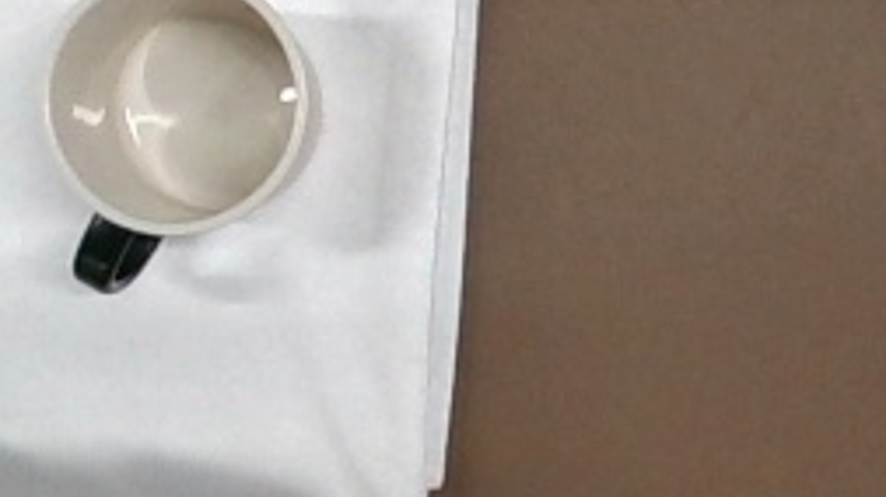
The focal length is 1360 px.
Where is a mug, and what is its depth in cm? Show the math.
Position in the image: (180, 103)
Edges: (53, 144), (308, 95)
Size in the image = sqrt((308 - 53)**2 + (144 - 95)**2) = 260 px
Actual size ~ 10.1 cm
Distance = focal length * actual size / size in the image = 1360 * 10.1 / 260 = 52.8 cm
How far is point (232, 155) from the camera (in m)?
0.557
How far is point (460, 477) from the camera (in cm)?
57.2
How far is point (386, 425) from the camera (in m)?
0.558
